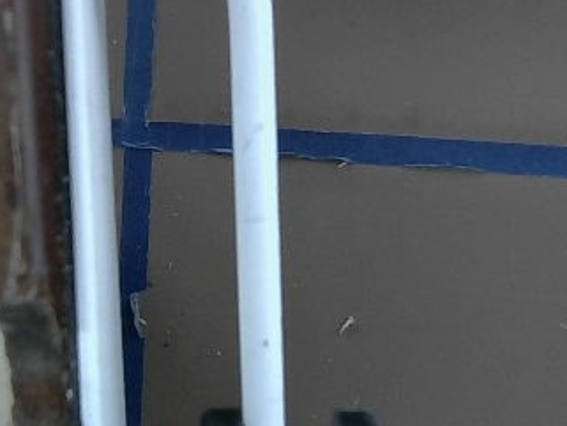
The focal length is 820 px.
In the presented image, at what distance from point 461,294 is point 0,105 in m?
0.195

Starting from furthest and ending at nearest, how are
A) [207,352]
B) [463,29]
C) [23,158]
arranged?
[207,352], [463,29], [23,158]

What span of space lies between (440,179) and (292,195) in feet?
0.159

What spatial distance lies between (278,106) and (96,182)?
13.9 cm

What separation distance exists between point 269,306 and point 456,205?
14.3 cm

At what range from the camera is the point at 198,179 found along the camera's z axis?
0.276 m

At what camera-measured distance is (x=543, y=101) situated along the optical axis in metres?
0.260

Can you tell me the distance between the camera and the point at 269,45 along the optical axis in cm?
13.1

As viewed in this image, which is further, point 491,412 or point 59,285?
point 491,412

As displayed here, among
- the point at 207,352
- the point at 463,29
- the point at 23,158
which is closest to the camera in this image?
the point at 23,158

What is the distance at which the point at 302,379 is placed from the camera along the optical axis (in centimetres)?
28.2

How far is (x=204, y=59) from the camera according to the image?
270 mm

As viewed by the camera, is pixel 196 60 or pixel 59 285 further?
pixel 196 60

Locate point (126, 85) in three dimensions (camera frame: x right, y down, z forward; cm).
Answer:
(-5.4, -4.3, 27.4)

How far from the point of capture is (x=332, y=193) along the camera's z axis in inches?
10.70

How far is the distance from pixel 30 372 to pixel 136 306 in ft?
0.535

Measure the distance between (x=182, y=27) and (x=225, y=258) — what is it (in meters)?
0.080

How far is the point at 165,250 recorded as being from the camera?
0.922ft

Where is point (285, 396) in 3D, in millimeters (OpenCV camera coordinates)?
(0, 62, 284)

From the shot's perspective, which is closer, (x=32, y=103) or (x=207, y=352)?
(x=32, y=103)

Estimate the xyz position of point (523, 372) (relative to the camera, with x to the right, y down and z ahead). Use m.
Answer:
(0.077, 0.051, 0.273)

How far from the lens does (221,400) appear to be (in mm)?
286

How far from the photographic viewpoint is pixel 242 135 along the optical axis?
132 millimetres
